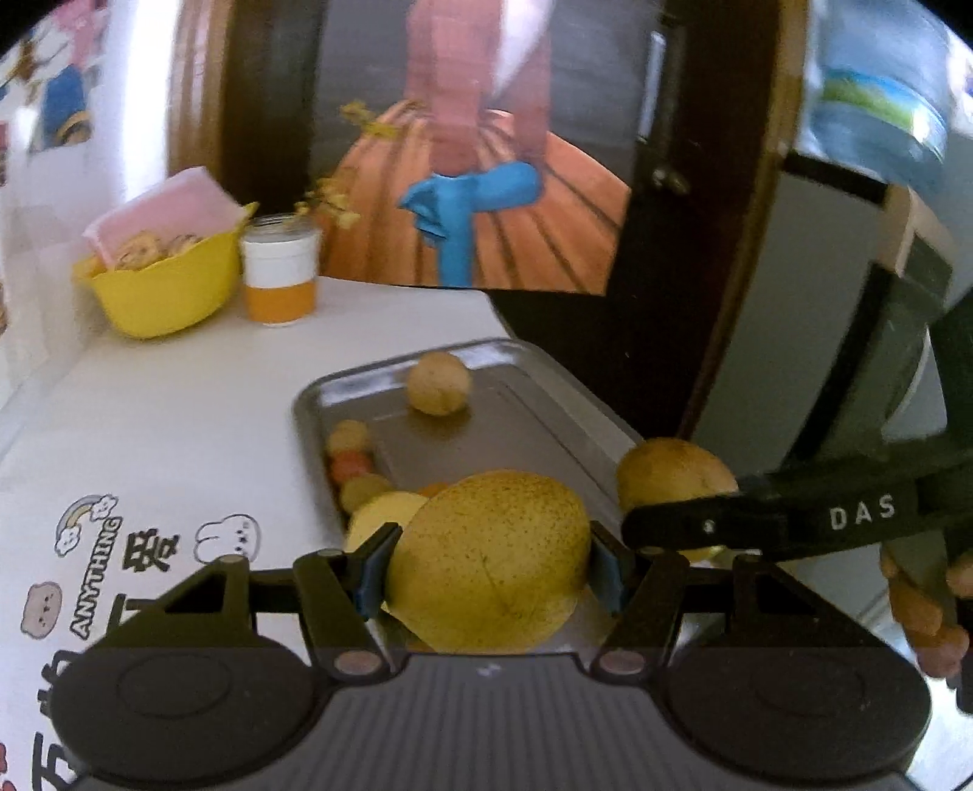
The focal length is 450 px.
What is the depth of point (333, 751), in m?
0.04
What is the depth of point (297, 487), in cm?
25.2
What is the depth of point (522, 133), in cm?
67.9
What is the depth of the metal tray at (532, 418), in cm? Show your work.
Real size ≈ 21.8 cm
Edge pixels: (303, 447), (635, 433)
Size in pixels = √((635 − 303)² + (447 − 433)²) = 332 px
Depth = focal length × real size ÷ size in pixels = 450 × 21.8 ÷ 332 = 29.5 cm
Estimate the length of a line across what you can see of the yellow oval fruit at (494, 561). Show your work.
Real size ≈ 5.3 cm
Edge pixels: (391, 559), (587, 563)
Size in pixels = √((587 − 391)² + (563 − 559)²) = 196 px
